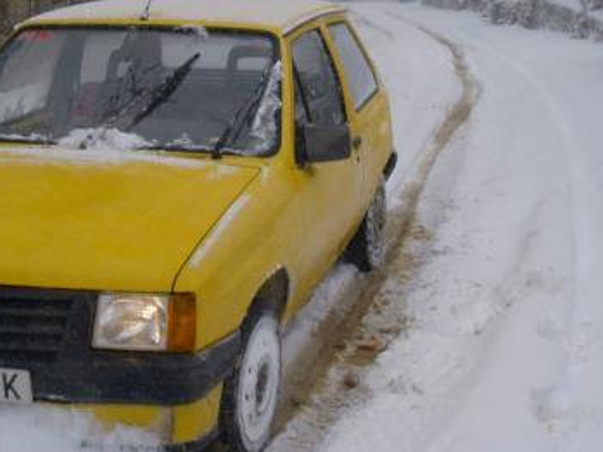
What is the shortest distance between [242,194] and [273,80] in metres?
0.88

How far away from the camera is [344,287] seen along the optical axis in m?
5.78

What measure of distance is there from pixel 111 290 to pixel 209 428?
0.63 metres

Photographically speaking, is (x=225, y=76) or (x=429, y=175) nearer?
(x=225, y=76)

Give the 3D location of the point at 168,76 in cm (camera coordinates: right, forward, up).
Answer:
(-60, 437, 67)

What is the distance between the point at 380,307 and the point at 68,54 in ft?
7.25

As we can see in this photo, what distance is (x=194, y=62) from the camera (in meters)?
4.41

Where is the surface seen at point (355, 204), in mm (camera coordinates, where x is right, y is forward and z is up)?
(285, 5301, 117)

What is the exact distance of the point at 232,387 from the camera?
11.5 feet

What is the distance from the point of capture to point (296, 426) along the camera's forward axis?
4130 millimetres

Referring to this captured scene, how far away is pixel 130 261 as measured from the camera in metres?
3.18

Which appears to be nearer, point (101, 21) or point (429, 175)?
point (101, 21)

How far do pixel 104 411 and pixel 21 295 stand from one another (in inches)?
18.4

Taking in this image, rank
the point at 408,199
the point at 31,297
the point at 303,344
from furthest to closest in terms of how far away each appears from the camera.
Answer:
the point at 408,199 > the point at 303,344 > the point at 31,297

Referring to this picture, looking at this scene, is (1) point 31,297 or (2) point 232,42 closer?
(1) point 31,297

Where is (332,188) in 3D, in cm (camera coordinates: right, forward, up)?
(15, 474, 18)

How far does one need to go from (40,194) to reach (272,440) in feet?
4.44

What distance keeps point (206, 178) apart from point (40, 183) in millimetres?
634

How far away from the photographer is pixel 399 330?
518 cm

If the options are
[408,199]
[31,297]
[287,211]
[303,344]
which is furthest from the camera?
[408,199]

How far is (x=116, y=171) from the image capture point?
383 cm

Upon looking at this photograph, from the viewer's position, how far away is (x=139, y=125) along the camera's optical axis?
4.20 metres

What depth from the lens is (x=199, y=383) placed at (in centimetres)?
321
